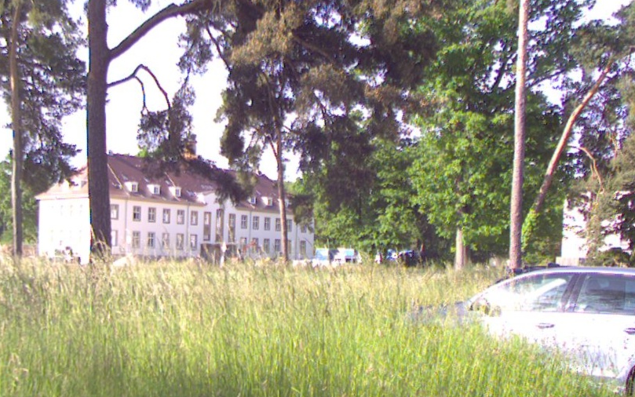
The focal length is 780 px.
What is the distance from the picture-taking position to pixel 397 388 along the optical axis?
6176 millimetres

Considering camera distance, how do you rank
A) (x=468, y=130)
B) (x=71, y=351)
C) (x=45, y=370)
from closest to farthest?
(x=45, y=370) < (x=71, y=351) < (x=468, y=130)

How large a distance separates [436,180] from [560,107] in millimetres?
12340

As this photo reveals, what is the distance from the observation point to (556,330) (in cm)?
750

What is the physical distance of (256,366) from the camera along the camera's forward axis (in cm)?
490

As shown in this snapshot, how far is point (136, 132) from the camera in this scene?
575 inches

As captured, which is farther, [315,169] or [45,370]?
[315,169]

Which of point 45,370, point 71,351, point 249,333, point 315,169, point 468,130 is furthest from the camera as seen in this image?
point 468,130

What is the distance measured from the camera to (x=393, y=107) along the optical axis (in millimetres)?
11153

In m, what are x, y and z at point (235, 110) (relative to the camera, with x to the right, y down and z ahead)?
(-1.74, -1.75, 16.31)

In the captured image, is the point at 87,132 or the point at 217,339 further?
the point at 87,132

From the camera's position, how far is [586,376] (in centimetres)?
745

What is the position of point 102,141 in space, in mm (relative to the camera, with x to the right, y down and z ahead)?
(-4080, -1058, 14504)

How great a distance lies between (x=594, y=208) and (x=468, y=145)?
10.2 meters

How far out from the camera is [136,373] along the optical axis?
455 centimetres

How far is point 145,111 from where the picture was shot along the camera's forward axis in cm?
1476

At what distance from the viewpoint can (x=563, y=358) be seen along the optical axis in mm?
7224

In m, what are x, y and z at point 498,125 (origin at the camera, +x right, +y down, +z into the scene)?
(12.79, -4.99, 59.72)

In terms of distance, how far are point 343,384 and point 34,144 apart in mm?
50521

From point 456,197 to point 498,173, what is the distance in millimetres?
5143

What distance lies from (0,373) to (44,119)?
171ft

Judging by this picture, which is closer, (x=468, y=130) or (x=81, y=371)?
(x=81, y=371)

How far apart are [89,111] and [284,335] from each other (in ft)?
33.8
